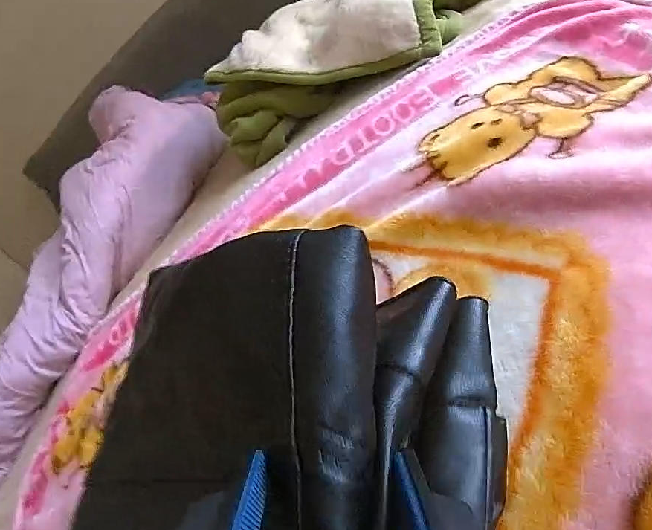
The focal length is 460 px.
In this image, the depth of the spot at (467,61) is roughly 51.9 centimetres.
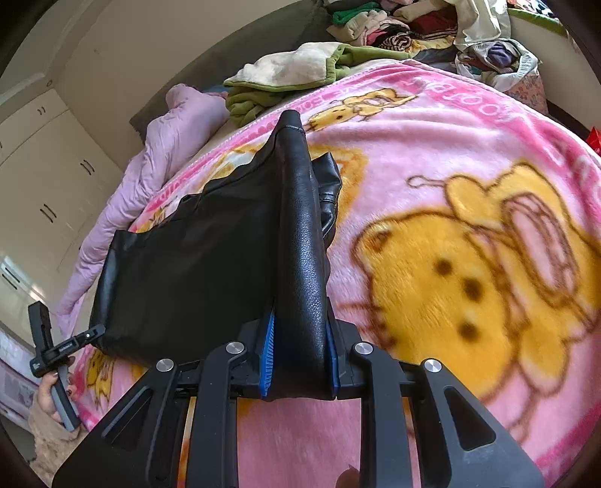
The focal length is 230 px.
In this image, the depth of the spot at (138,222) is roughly 62.0 centimetres.
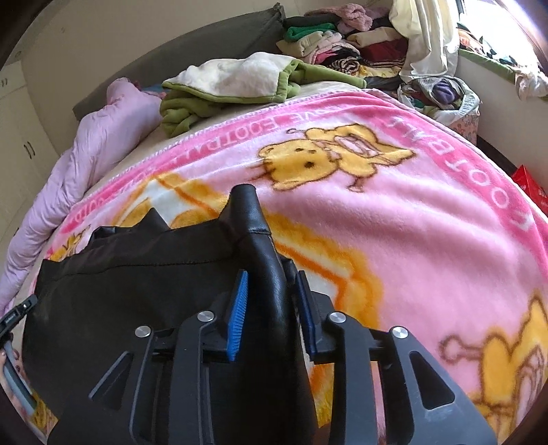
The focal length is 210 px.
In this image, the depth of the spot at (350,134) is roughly 30.2 centimetres.
